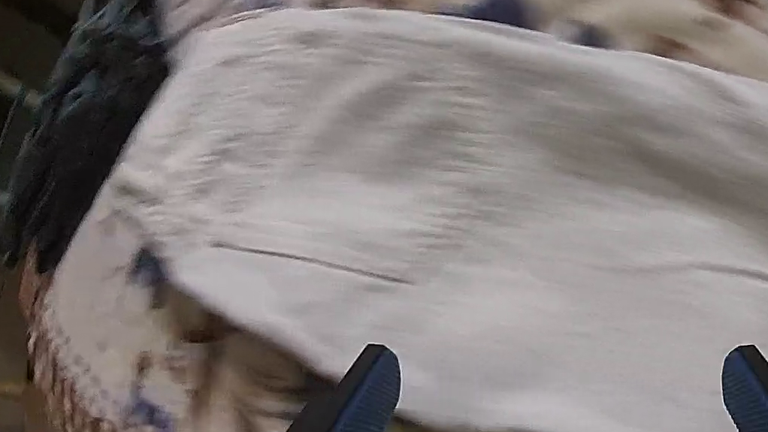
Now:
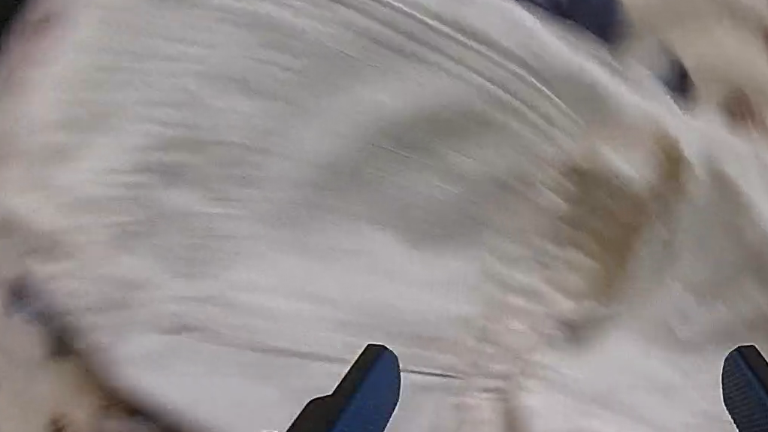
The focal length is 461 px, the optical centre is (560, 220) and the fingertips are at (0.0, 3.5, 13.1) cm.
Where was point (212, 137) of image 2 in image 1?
[251, 131]
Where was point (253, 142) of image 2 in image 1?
[276, 130]
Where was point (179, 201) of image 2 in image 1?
[231, 169]
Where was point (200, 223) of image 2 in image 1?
[244, 180]
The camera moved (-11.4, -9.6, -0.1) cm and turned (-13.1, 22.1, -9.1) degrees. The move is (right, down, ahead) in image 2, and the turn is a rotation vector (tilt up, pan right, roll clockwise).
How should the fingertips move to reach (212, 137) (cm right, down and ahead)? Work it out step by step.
In image 1: (251, 131)
Lens distortion: too large to triangulate
Depth ≈ 12.0 cm
Right of the camera ≈ -11.7 cm
Down from the camera ≈ -2.8 cm
From the fingertips = (right, down, depth) − fingertips = (-11.7, -2.8, 12.0) − (0.0, 3.5, 13.1) = (-11.7, -6.3, -1.1) cm
Between the fingers? no
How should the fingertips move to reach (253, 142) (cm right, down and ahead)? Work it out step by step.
In image 1: (276, 130)
Lens distortion: too large to triangulate
Depth ≈ 12.7 cm
Right of the camera ≈ -10.2 cm
Down from the camera ≈ -2.6 cm
From the fingertips = (right, down, depth) − fingertips = (-10.2, -2.6, 12.7) − (0.0, 3.5, 13.1) = (-10.2, -6.1, -0.4) cm
Between the fingers? no
